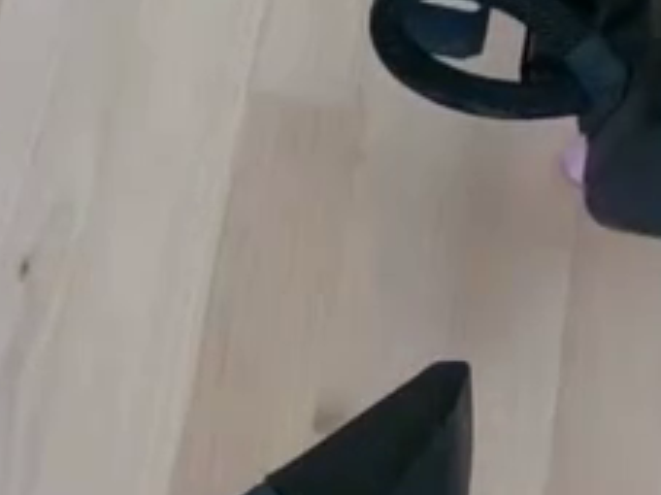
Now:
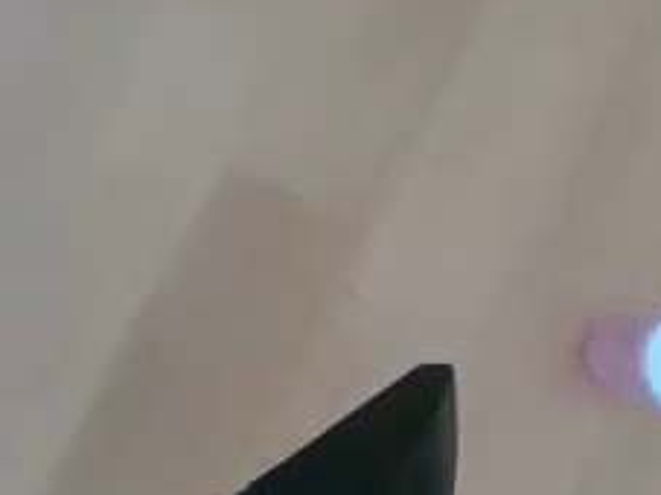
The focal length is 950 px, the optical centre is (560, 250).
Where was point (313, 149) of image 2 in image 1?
[310, 62]
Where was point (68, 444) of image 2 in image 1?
[206, 310]
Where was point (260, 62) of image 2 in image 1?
[252, 11]
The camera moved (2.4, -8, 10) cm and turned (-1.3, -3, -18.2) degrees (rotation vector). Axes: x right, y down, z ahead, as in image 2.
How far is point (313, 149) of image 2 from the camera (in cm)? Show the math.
In image 1: (310, 62)
Lens distortion: small
Corrected for the turn = (310, 62) rotated by (1.3, 3, 18.2) degrees = (434, -19)
Disparity in y = -19 - 149 = -168 px
Pixels from centre = -19 - 250 = -269 px
Depth = (focal length · move down - pixels from centre · move ahead) / disparity = (950 · (-8) - (-269) · 10) / (-168) = (-7600 - (-2690)) / (-168) = -4910 / (-168) = 29.2 cm
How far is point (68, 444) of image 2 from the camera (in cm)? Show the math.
In image 1: (206, 310)
Lens distortion: small
Corrected for the turn = (206, 310) rotated by (1.3, 3, 18.2) degrees = (263, 184)
Disparity in y = 184 - 444 = -260 px
Pixels from centre = 184 - 250 = -66 px
Depth = (focal length · move down - pixels from centre · move ahead) / disparity = (950 · (-8) - (-66) · 10) / (-260) = (-7600 - (-660)) / (-260) = -6940 / (-260) = 26.7 cm
